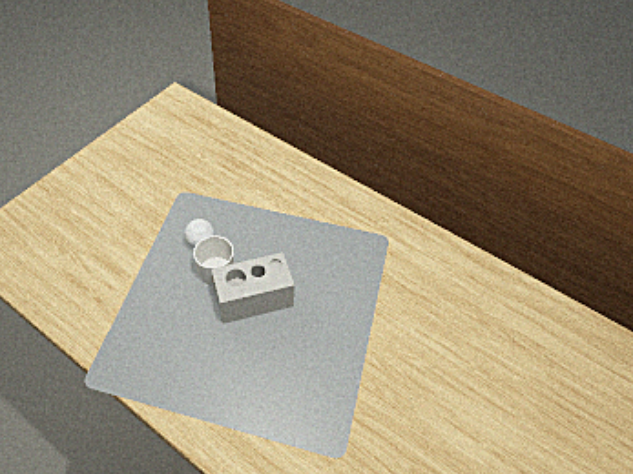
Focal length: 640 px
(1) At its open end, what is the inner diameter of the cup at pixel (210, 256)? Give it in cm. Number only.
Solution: 7
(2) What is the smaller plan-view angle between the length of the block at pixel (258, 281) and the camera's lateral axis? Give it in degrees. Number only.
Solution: 18
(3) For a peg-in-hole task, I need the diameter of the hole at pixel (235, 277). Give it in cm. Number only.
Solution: 4
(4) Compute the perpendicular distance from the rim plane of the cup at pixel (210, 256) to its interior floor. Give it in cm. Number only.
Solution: 6
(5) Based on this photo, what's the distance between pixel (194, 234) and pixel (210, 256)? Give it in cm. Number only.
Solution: 5
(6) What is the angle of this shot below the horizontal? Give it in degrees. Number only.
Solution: 53
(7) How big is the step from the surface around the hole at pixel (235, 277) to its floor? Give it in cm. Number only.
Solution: 3
